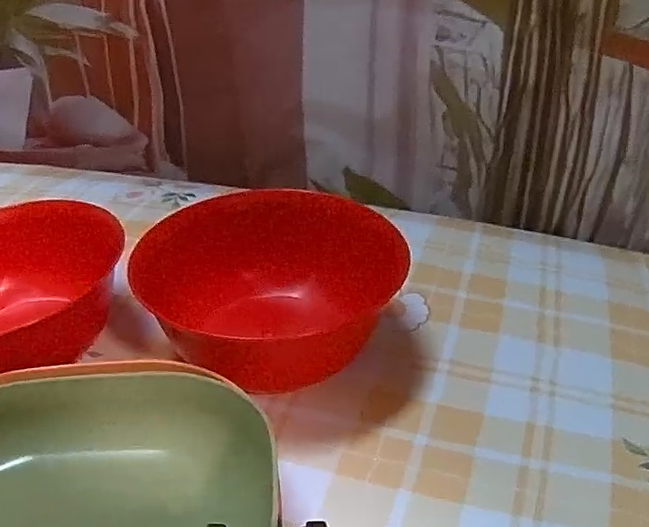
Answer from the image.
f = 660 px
### In terms of distance to the camera, which is greater: the point at (274, 150) or the point at (551, 381)? Format: JSON
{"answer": "point at (274, 150)"}

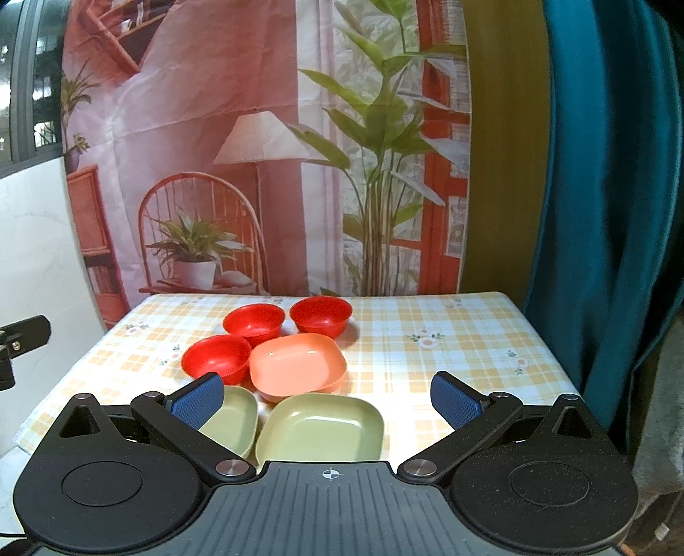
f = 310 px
### In terms of distance to the camera, which is greater: the point at (587, 366) or the point at (101, 318)? Format: JSON
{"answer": "point at (101, 318)"}

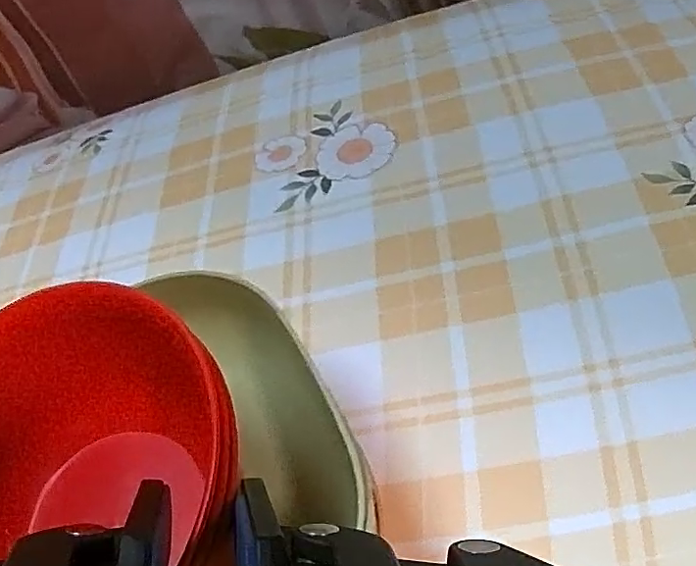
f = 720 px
### In terms of distance to the camera, which is greater: the point at (148, 147) or the point at (358, 293)? Format: JSON
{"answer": "point at (148, 147)"}

